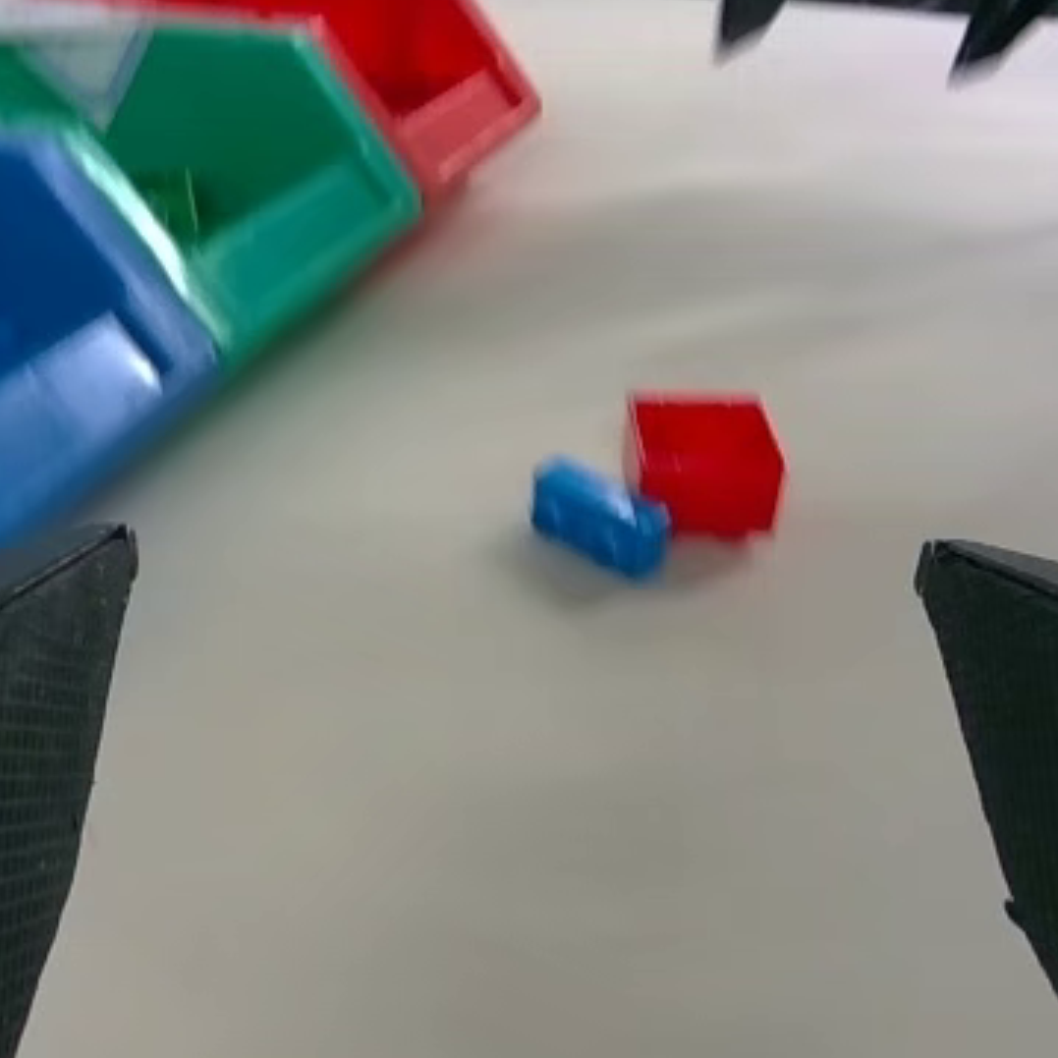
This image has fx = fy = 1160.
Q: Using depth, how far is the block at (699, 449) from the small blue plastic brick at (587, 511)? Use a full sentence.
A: The vector from the block at (699, 449) to the small blue plastic brick at (587, 511) has a length of 3.5 cm.
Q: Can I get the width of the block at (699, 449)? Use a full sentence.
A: Measured across, the block at (699, 449) comes to 3.4 cm.
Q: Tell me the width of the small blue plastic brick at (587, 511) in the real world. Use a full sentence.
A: The small blue plastic brick at (587, 511) is approximately 1.7 cm in width.
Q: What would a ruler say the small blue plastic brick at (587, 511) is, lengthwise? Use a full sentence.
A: Based on the photo, the length of the small blue plastic brick at (587, 511) is estimated at 3.1 cm.
